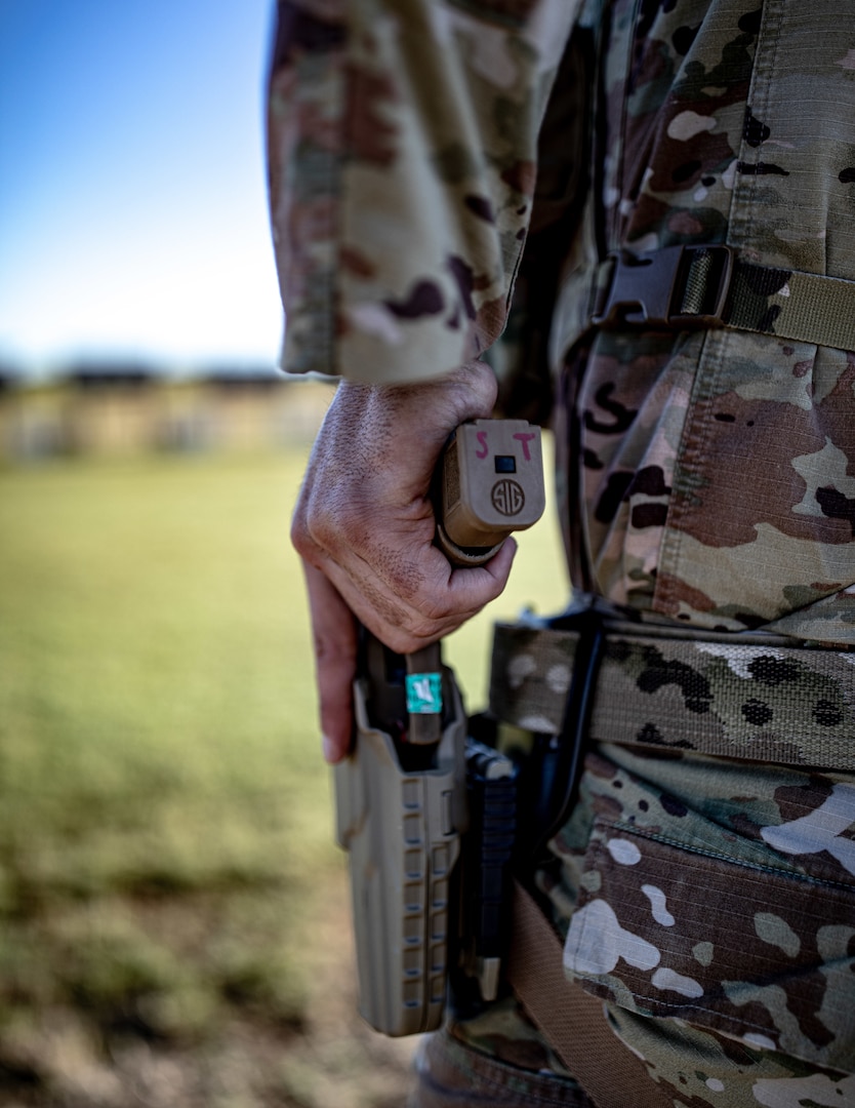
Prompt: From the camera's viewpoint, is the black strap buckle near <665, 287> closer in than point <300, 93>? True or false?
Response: false

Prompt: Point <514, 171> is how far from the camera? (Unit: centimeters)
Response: 46.4

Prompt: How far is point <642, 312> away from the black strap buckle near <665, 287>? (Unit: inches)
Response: 0.7

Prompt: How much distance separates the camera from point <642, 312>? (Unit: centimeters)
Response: 53.5

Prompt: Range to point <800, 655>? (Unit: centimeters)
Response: 50.0

